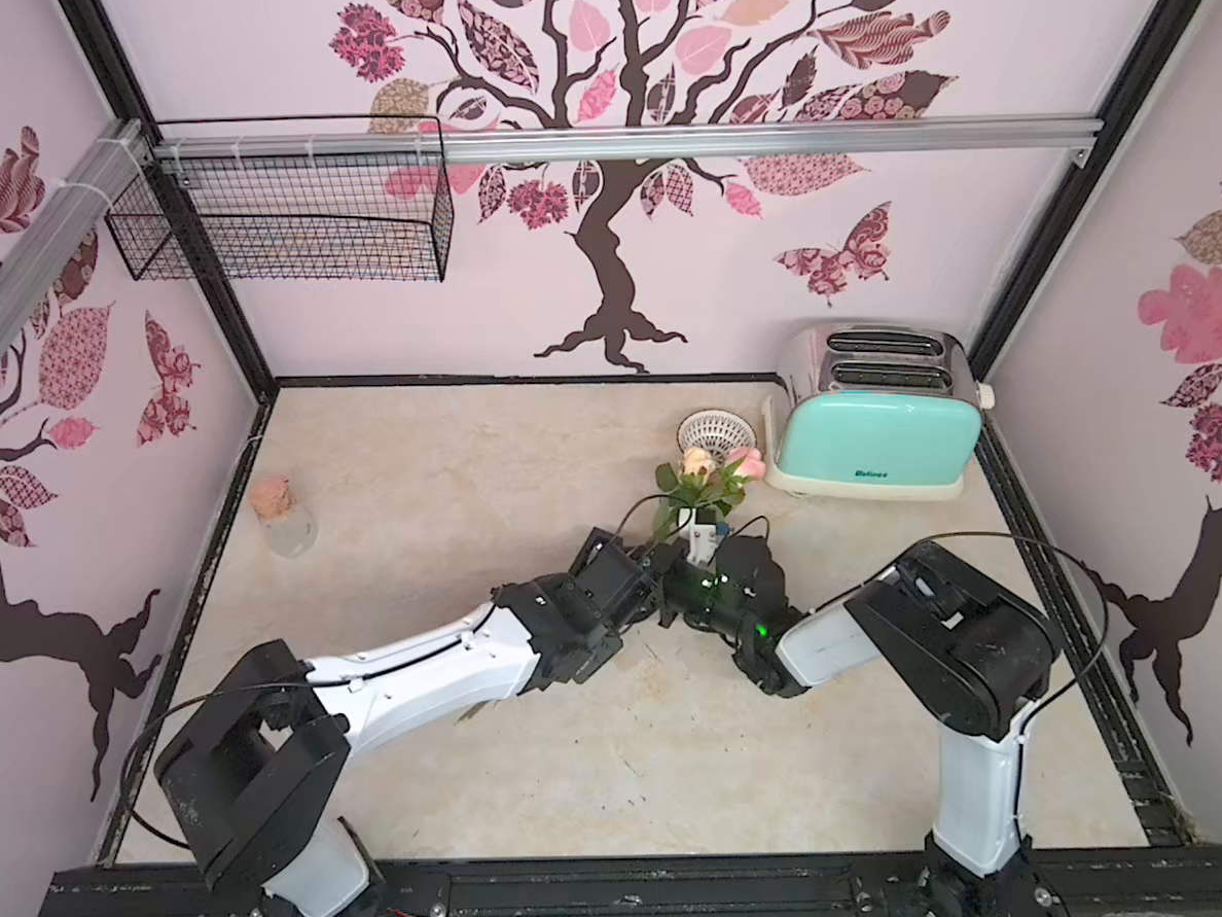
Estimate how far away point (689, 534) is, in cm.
90.3
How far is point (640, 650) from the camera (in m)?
0.938
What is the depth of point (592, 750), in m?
0.856
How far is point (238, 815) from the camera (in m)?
0.431
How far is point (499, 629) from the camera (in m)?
0.578
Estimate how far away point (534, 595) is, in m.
0.631
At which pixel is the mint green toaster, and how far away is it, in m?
(870, 426), 0.998 m
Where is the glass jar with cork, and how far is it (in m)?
(289, 529), 0.991 m
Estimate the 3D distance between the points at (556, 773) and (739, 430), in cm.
54.1
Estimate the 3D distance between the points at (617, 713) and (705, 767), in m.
0.115
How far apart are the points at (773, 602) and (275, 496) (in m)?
0.624
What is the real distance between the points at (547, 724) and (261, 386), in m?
0.740
